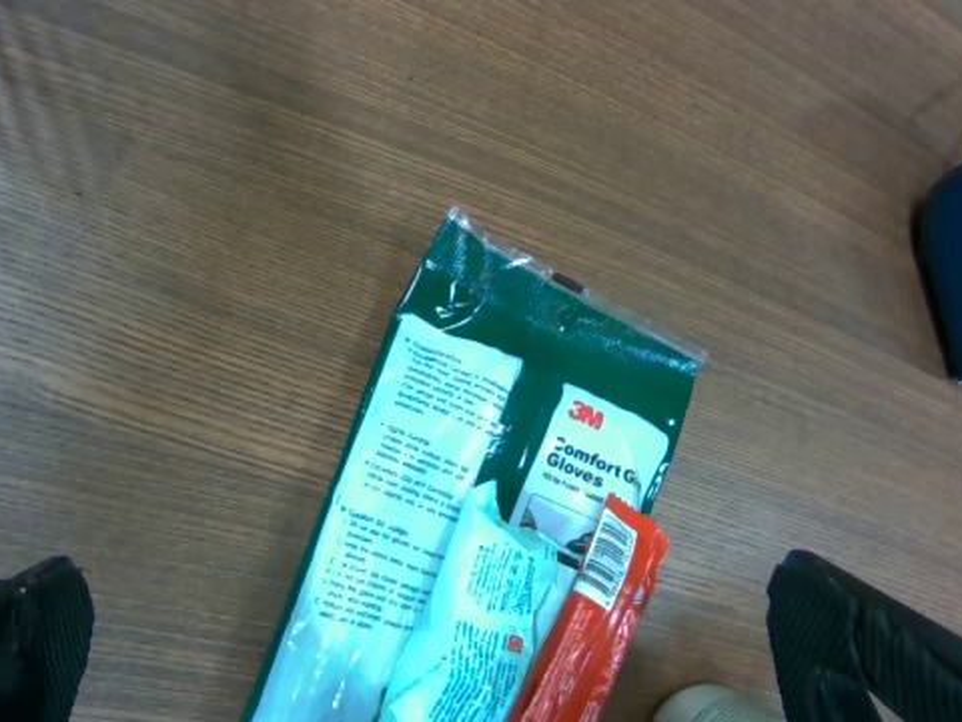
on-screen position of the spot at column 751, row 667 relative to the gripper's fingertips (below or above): Below.
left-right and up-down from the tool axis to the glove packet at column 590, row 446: Right: 6 centimetres and down: 8 centimetres.
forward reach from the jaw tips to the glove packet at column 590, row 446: 15 centimetres.
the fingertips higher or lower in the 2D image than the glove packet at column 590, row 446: Lower.
